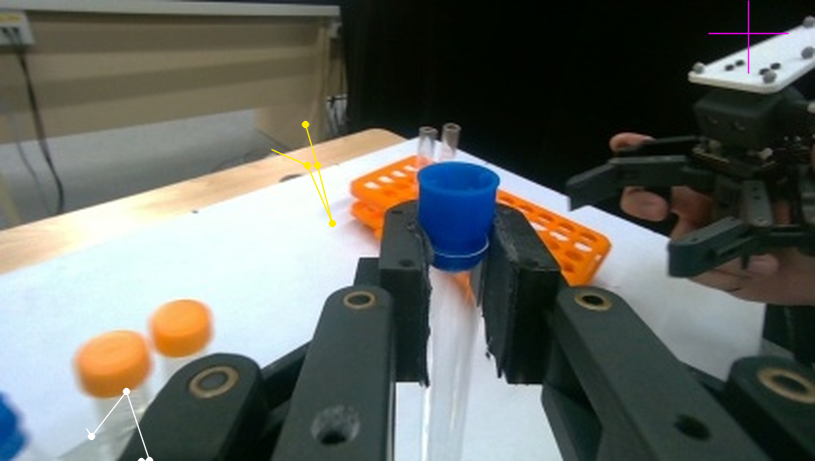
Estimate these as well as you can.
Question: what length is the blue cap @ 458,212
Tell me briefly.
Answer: 2.7 centimeters, roughly.

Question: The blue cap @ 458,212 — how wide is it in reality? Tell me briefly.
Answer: Somewhere near 1.8 centimeters.

